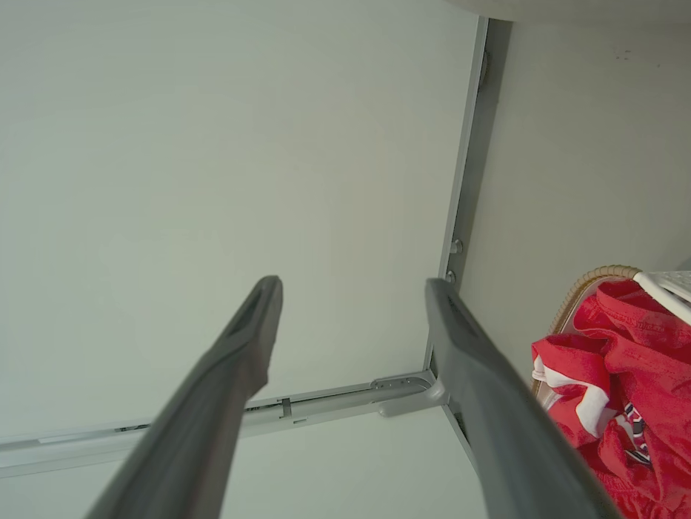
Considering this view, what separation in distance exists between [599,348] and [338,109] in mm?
533

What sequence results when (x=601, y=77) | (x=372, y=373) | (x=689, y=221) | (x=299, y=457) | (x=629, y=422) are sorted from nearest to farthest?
(x=629, y=422)
(x=689, y=221)
(x=601, y=77)
(x=299, y=457)
(x=372, y=373)

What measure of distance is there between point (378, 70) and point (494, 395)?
26.09 inches

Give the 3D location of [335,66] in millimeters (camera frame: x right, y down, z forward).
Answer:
(-17, -330, 614)

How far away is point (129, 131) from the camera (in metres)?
0.603

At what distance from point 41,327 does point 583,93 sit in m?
1.089

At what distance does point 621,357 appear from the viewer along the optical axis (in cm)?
32.9

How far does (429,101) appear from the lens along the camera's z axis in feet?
2.209

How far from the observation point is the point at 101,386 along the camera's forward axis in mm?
852

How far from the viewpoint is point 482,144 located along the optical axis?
0.776 meters

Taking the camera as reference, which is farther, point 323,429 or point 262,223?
point 323,429

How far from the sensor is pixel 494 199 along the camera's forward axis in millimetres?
767

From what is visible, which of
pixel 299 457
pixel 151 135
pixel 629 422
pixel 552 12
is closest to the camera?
pixel 552 12

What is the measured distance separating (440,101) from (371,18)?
189 mm

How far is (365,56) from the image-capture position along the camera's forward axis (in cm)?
61.5

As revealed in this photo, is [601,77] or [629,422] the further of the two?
[601,77]

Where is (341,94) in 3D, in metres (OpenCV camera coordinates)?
(-0.006, -0.292, 0.639)

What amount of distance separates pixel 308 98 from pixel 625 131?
1.561ft

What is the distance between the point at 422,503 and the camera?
2.387 ft

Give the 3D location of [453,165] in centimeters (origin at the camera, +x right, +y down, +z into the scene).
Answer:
(22.2, -19.2, 74.6)

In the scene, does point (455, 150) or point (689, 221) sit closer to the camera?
point (689, 221)

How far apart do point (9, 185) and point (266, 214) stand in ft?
1.465

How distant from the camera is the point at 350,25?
588 mm
